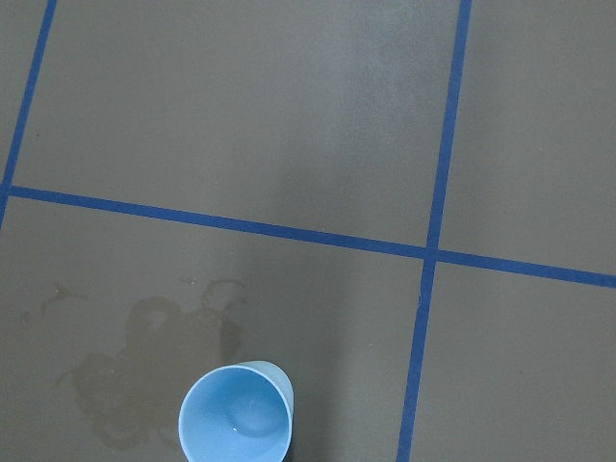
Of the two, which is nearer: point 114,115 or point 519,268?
point 519,268

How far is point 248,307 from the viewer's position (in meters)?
0.39

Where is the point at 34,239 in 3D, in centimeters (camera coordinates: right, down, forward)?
(-25.7, 0.9, 41.6)

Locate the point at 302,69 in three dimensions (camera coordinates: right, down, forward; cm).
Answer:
(-0.5, -14.6, 40.7)

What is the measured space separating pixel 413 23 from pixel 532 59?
10.8 centimetres

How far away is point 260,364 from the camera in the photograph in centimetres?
34.6

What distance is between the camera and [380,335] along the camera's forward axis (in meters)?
0.37

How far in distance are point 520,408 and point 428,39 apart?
0.32 metres

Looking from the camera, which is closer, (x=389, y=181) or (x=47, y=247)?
(x=389, y=181)

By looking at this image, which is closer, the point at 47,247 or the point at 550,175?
the point at 550,175

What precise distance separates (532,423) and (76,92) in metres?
0.50

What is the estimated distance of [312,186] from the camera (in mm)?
394

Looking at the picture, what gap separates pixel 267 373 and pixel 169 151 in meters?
0.23

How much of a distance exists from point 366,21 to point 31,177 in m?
0.35

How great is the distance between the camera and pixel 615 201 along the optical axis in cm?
36.6

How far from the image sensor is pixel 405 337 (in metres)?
0.37

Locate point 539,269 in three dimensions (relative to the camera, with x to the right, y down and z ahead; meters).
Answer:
(0.191, 0.033, 0.366)

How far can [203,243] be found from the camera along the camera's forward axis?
1.306 ft

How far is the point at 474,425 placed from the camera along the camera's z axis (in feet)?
1.18

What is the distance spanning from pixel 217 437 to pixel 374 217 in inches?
8.48

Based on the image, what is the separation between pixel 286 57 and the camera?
41.0 centimetres
